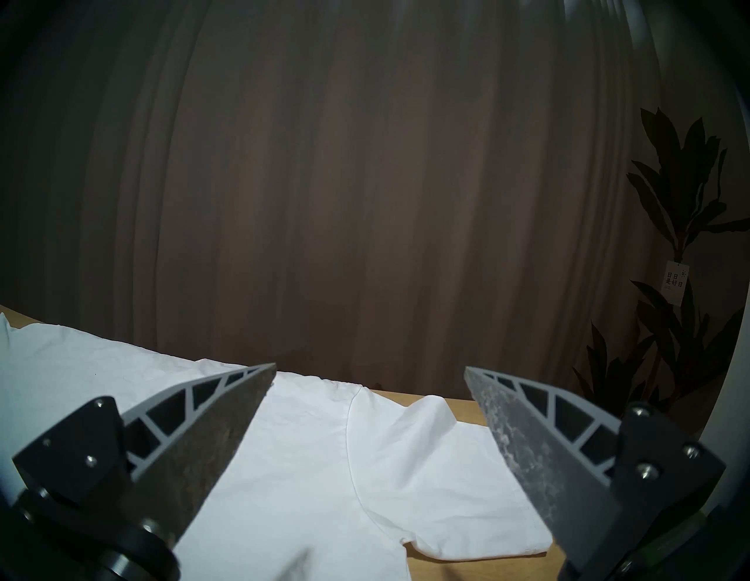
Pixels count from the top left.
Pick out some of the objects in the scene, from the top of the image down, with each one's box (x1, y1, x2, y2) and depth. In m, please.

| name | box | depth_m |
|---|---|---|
| grey curtain | [0, 0, 660, 397] | 0.888 |
| white t-shirt | [0, 315, 552, 581] | 0.220 |

